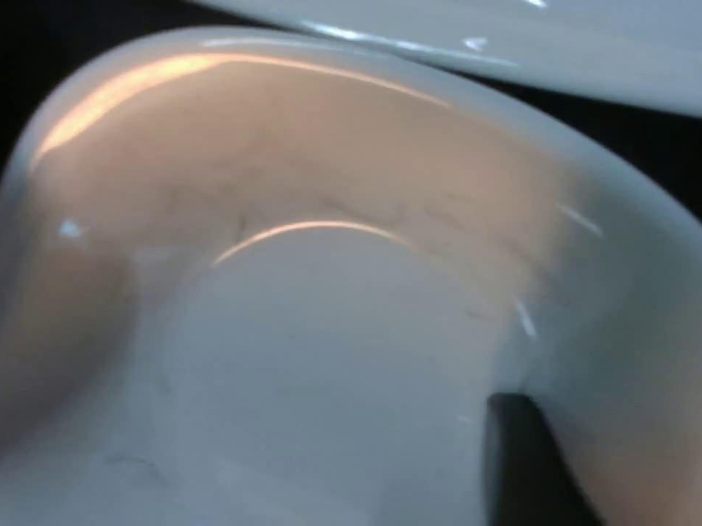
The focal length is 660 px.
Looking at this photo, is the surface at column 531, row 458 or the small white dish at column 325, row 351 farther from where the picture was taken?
I think the small white dish at column 325, row 351.

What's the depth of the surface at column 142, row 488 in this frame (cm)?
12.8 cm.

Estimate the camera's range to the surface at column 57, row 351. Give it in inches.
Maybe 4.9 in.

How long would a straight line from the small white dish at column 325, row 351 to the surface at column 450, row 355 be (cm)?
Somewhere around 2.3 cm.

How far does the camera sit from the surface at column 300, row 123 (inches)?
Roughly 4.1 in.

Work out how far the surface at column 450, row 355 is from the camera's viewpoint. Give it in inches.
It's roughly 4.7 in from the lens.

